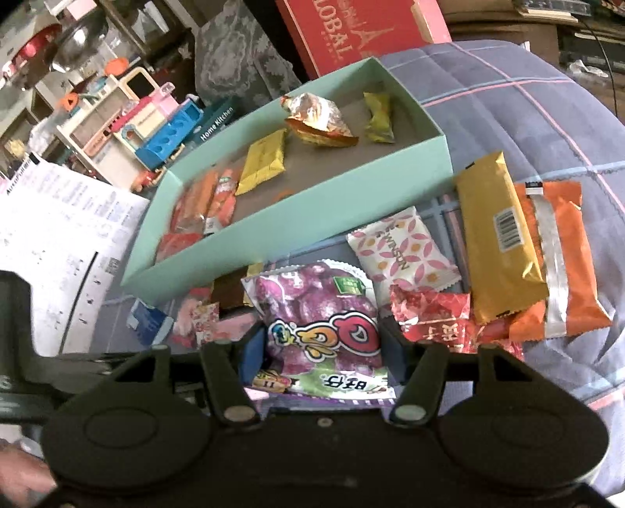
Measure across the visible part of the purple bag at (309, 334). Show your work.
True span ≈ 4.9 cm
Endpoints: (267, 339), (377, 326)
Span in pixels = √((377 - 267)² + (339 - 326)²) = 111 px
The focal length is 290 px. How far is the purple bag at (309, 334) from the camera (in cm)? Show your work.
Distance from the camera = focal length · true span / span in pixels = 290 · 4.9 / 111 = 12.8 cm
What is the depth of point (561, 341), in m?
0.12
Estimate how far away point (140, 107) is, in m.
0.78
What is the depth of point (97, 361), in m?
0.15
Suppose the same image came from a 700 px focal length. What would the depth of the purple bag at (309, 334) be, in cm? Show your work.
Distance from the camera = focal length · true span / span in pixels = 700 · 4.9 / 111 = 30.9 cm
